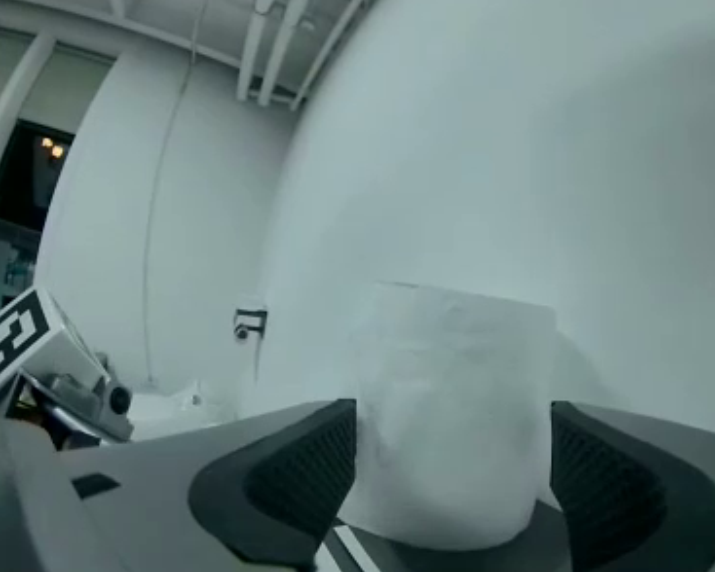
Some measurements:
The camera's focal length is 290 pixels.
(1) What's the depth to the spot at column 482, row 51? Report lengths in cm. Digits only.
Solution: 23.6
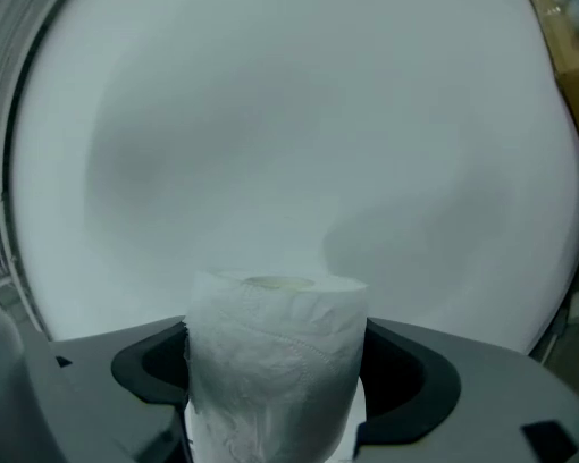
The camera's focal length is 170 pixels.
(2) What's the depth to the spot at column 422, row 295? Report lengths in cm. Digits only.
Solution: 15.8
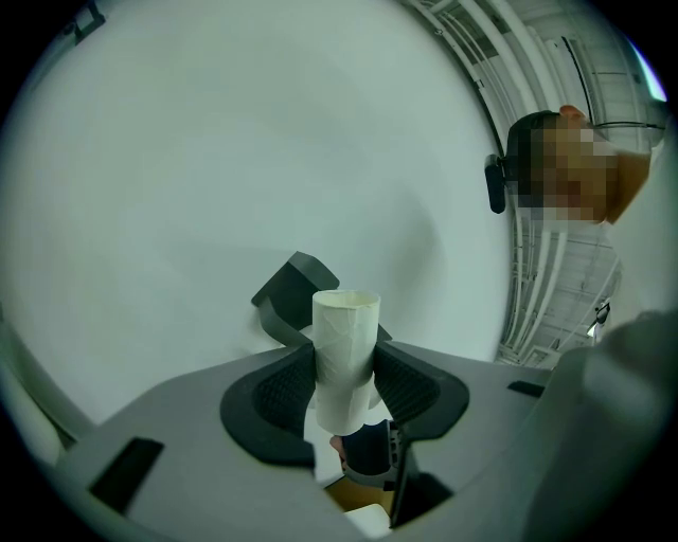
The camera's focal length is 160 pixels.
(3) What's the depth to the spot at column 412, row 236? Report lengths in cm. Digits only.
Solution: 33.0
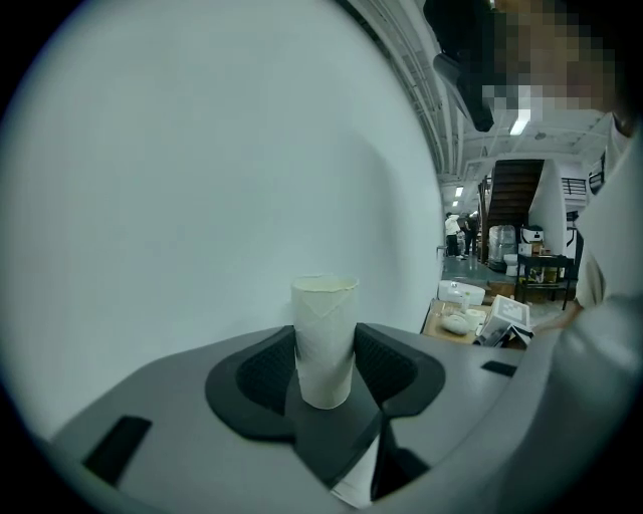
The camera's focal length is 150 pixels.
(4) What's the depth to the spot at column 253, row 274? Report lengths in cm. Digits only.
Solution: 10.3
